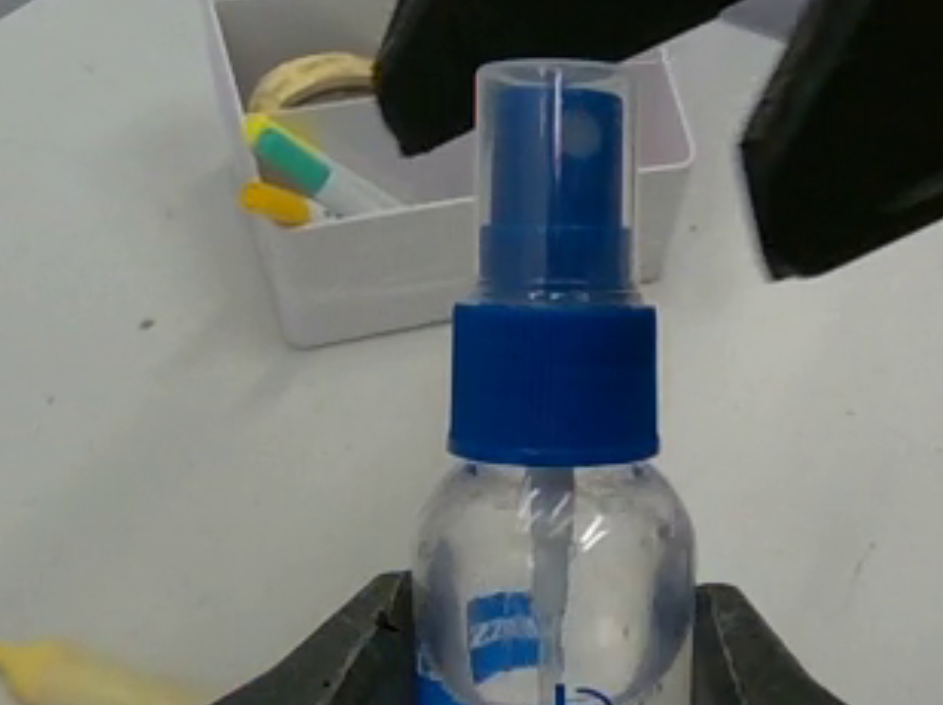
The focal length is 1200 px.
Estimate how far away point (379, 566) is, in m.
0.47
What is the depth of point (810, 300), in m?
0.59
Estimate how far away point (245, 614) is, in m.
0.45
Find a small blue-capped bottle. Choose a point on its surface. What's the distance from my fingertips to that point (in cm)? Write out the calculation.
Where the fingertips would meet: at (559, 610), depth ~ 14.9 cm
Small blue-capped bottle: at (553, 556), depth ~ 12.2 cm
Forward = object depth - fingertip depth = 12.2 - 14.9 = -2.7 cm
Right of the fingertips ~ 0.0 cm
Down from the fingertips ~ -0.8 cm
Total distance = sqrt(forward**2 + right**2 + down**2) = sqrt((-2.7)**2 + 0.0**2 + (-0.8)**2) = 2.8 cm
